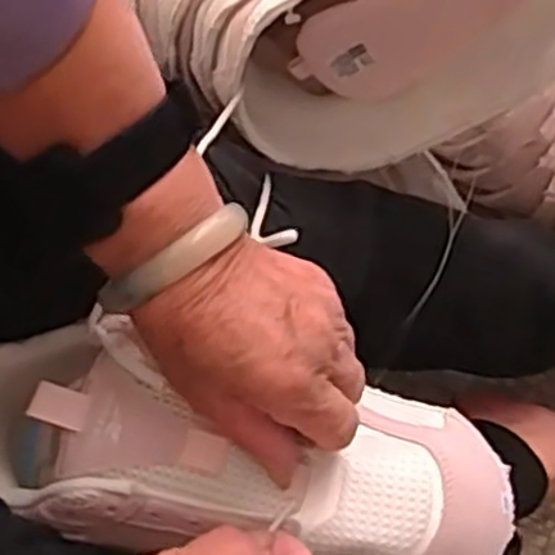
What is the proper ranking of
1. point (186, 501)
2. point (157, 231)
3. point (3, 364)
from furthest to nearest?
point (3, 364), point (186, 501), point (157, 231)

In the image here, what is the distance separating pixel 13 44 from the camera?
266 mm

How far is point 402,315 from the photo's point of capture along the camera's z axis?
0.498 m

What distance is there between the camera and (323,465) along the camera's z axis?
14.64 inches

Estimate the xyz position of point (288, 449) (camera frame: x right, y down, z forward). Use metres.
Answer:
(0.004, 0.070, 0.356)

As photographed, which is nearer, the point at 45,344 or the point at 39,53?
the point at 39,53

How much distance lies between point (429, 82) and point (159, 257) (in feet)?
0.864

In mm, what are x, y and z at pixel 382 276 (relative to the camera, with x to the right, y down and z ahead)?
(59, 0, 492)

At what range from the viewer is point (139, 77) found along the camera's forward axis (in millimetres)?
298

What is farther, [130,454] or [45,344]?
[45,344]

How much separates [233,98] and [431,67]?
5.22 inches

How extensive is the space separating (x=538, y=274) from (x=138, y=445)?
1.016 ft

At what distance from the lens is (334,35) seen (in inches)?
18.82

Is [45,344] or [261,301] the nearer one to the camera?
[261,301]

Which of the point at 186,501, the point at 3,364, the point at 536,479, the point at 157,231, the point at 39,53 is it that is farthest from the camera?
the point at 536,479

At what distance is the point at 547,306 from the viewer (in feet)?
1.847

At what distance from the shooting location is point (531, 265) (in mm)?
565

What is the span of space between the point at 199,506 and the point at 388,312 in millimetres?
182

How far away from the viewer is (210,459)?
1.193 ft

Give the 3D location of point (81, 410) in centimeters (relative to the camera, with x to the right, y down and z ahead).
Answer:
(-8.2, 5.6, 36.9)

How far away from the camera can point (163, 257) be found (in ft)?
1.053

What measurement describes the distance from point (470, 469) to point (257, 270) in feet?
0.419

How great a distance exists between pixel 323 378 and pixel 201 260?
0.064 m
